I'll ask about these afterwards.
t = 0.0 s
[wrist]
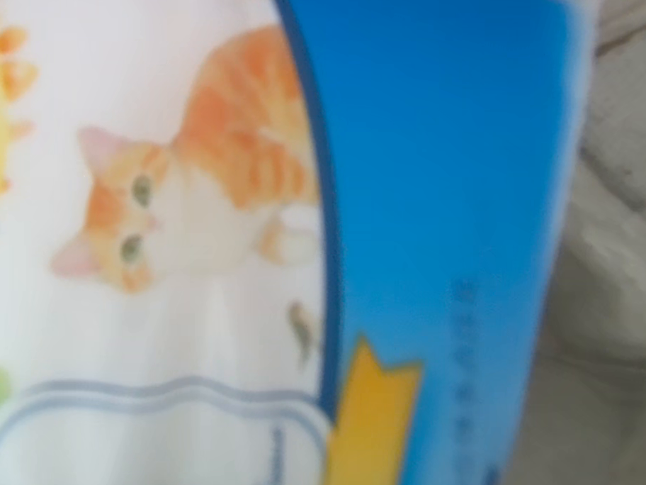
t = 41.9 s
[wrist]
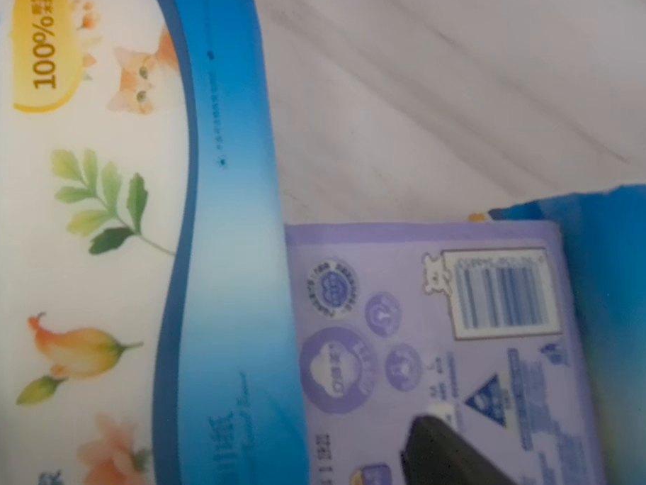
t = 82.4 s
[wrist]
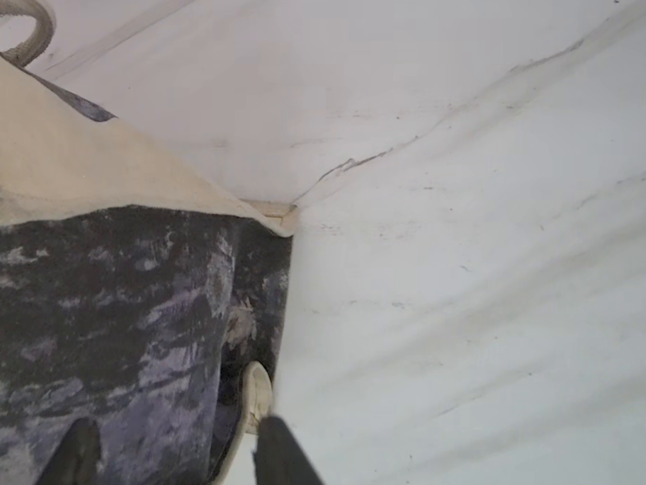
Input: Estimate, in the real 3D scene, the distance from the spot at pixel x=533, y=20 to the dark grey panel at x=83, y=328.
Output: 396 millimetres
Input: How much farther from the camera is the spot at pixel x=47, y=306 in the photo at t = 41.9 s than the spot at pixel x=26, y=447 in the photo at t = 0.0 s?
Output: 40 millimetres
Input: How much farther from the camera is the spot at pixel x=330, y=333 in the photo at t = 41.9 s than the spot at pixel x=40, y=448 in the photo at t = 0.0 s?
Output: 96 millimetres
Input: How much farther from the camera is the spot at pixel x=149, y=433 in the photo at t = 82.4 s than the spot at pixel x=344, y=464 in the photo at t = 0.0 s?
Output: 150 millimetres
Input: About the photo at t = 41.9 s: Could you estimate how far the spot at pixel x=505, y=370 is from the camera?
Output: 165 millimetres
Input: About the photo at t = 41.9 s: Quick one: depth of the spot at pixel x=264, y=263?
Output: 107 millimetres
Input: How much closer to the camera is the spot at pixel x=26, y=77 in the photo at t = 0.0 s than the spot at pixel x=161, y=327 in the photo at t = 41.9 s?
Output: 52 millimetres
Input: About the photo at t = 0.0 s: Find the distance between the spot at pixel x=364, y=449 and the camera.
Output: 61 millimetres
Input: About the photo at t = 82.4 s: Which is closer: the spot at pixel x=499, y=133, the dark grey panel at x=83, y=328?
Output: The dark grey panel at x=83, y=328
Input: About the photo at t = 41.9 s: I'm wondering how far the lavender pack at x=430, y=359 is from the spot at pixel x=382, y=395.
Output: 18 millimetres
